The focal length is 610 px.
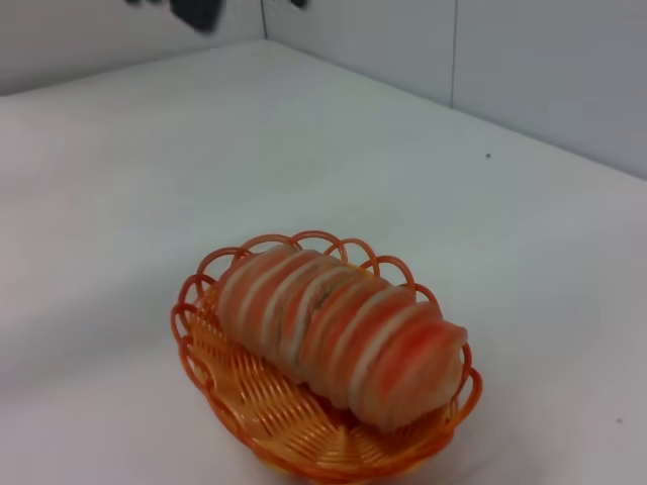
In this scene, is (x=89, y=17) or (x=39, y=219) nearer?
(x=39, y=219)

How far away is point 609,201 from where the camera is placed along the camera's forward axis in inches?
18.31

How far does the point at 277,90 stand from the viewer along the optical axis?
74.8 centimetres

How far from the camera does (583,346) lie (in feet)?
1.102

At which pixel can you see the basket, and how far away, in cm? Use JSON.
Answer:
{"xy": [265, 425], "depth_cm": 28.9}

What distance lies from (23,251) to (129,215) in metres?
0.081

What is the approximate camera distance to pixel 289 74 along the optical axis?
801mm

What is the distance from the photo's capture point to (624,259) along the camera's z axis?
40.1cm

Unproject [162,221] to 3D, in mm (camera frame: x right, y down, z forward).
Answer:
(-134, -18, 488)

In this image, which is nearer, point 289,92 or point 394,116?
point 394,116

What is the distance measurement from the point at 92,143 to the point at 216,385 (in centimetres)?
43.4

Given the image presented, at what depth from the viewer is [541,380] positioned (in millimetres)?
317

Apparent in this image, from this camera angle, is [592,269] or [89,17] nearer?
[592,269]

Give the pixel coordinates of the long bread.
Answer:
(339,327)

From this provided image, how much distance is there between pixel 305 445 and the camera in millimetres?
282

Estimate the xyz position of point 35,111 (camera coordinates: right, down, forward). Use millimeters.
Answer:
(-353, -159, 742)

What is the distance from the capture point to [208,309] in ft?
1.069

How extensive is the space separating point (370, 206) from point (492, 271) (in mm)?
122

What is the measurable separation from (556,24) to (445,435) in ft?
1.323
